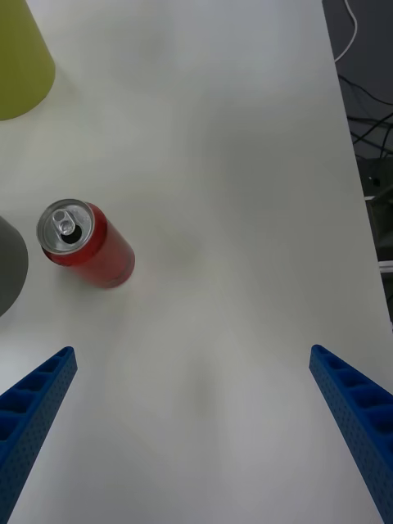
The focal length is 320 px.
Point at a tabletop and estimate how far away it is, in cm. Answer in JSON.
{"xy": [246, 205], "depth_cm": 42.0}
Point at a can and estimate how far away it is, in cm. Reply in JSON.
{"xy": [86, 246], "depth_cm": 28.5}
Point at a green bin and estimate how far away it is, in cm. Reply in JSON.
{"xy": [23, 57], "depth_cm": 43.5}
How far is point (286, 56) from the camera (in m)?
0.48
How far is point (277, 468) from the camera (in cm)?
33.5
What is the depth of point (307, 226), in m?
0.41
